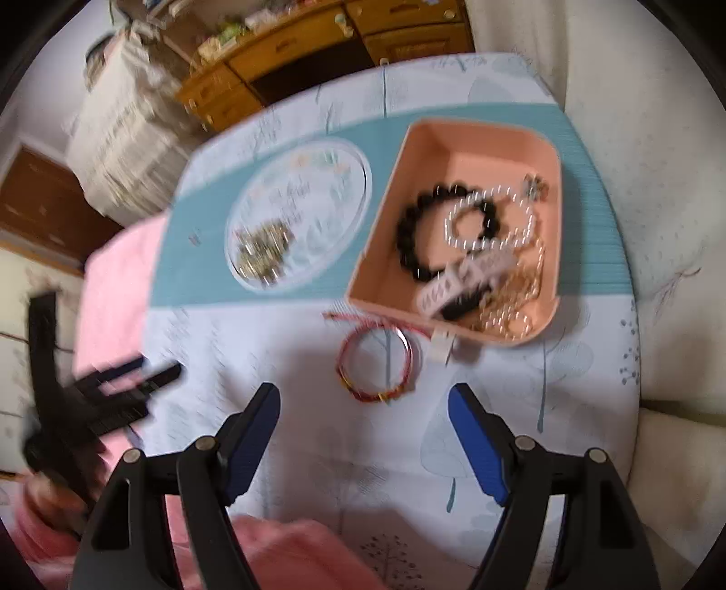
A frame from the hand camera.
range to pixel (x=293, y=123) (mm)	340
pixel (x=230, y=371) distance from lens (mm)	279
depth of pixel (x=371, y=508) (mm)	193
